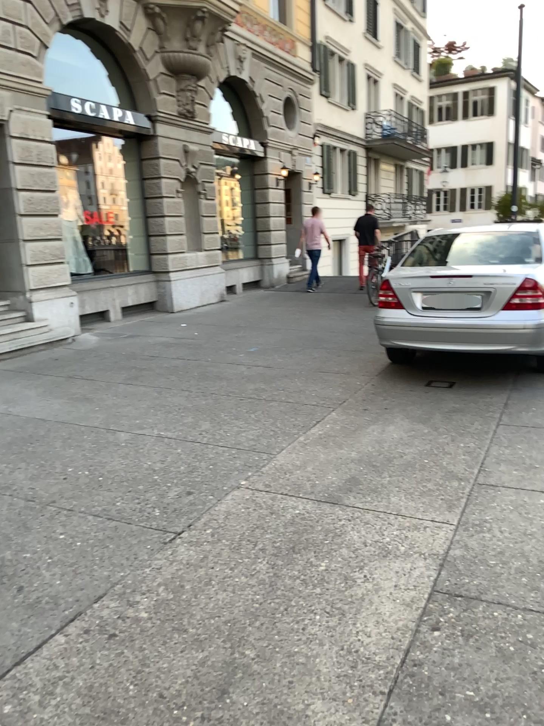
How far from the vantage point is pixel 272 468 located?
12.3 feet

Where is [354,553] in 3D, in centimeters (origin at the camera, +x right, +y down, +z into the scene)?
(37, 87, 273)

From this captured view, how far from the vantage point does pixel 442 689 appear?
1928 millimetres

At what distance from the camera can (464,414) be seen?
4.59 metres

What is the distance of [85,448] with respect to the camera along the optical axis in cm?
416

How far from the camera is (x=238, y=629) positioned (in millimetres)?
2260

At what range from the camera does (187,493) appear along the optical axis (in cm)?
343

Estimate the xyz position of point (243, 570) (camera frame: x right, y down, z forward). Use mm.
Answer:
(-129, 917, 2643)

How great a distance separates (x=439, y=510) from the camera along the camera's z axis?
10.1 feet

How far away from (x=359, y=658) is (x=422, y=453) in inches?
77.1

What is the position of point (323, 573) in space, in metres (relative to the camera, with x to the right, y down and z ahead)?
(0.21, 0.91, 2.59)

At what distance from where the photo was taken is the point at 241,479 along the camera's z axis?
360 centimetres

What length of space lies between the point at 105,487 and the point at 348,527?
1.48 m

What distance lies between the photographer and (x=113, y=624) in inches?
91.5

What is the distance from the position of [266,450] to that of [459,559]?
5.46 feet

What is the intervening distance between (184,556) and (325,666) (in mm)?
942

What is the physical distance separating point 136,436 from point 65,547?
1.51 metres

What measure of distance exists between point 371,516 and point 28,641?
165 centimetres
